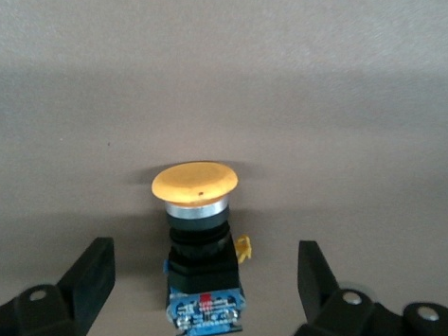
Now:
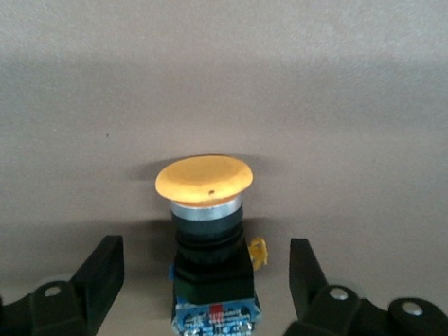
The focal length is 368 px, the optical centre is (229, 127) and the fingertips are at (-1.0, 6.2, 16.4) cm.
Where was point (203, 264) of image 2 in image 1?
[194, 258]
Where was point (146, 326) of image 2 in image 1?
[142, 313]
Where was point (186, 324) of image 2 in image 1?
[178, 311]
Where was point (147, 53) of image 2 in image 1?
[144, 71]
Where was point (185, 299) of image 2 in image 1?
[177, 289]
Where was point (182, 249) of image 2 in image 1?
[175, 244]
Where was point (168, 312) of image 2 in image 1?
[162, 301]
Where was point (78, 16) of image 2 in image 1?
[83, 39]
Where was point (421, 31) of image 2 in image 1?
[386, 51]
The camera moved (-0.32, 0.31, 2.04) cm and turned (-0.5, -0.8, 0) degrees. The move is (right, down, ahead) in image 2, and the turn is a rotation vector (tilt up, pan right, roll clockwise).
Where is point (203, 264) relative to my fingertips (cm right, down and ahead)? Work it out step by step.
Match in image 1: (194, 258)
Lens distortion: small
Corrected for the turn = (194, 258) rotated by (0.5, 0.8, 0) degrees = (199, 254)
Shift in y = 254 - 264 = -10 px
Pixels from centre = 254 - 127 = 127 px
Depth = (focal length * move down - pixels from centre * move ahead) / shift = (368 * 0.31 - 127 * 2.04) / (-10) = (114.08 - 259.08) / (-10) = -145 / (-10) = 14.5 cm
Right of the camera = (x - centre x) * depth / focal length = (203 - 229) * 14.5 / 368 = -1.0 cm
Down from the camera = (y - centre y) * depth / focal length = (264 - 127) * 14.5 / 368 = 5.4 cm
Offset = (right, down, depth) - fingertips = (-1.0, 5.4, 14.5) - (-1.0, 6.2, 16.4) = (0.0, -0.8, -1.9) cm
Between the fingers? yes
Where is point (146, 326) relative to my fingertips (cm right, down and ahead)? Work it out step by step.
Match in image 1: (142, 313)
Lens distortion: small, but the point shifts too little to triangulate reliably
Estimated depth ~ 17.7 cm
Right of the camera = (x - centre x) * depth / focal length = (146 - 229) * 17.7 / 368 = -4.0 cm
Down from the camera = (y - centre y) * depth / focal length = (326 - 127) * 17.7 / 368 = 9.6 cm
Offset = (right, down, depth) - fingertips = (-4.0, 9.6, 17.7) - (-1.0, 6.2, 16.4) = (-3.0, 3.4, 1.3) cm
Between the fingers? no
